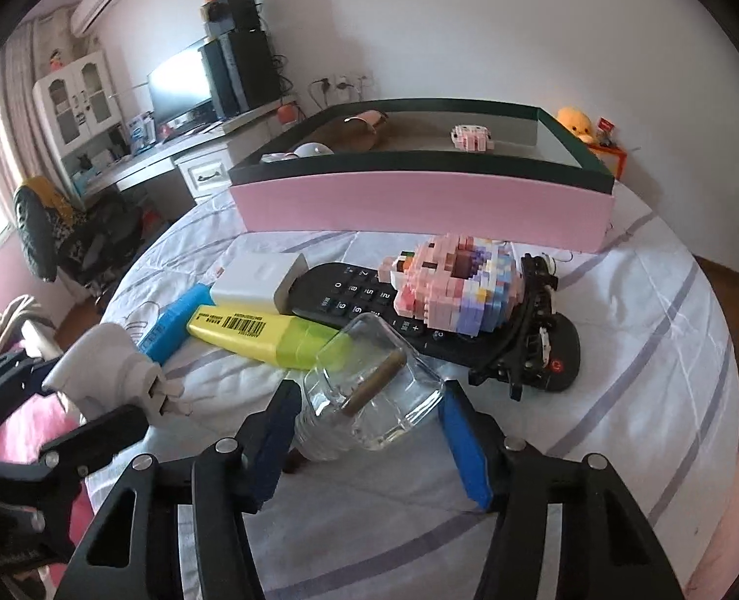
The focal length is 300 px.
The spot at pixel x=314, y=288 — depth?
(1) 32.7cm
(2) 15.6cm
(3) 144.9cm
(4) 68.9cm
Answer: 2
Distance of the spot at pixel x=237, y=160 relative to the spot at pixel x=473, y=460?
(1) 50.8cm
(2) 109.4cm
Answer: 2
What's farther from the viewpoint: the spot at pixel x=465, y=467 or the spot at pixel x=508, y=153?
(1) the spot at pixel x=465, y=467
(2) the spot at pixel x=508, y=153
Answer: 2
